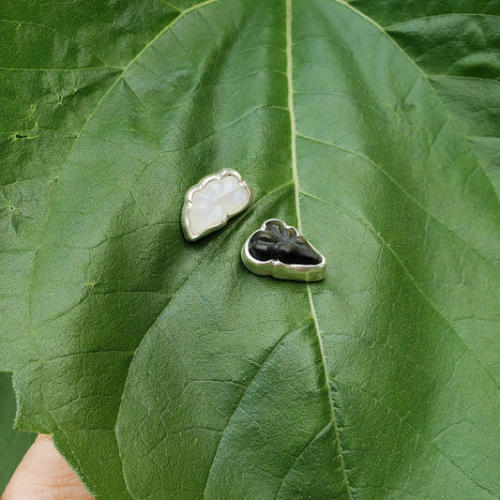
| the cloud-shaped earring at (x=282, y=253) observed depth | 16 cm |
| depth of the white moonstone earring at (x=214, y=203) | 17 cm |
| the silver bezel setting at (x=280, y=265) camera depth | 16 cm |
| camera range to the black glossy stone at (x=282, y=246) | 16 cm |
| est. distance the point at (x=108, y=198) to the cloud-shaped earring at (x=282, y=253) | 3 cm |
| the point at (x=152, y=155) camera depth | 17 cm |
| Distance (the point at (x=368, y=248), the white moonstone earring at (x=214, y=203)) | 3 cm |
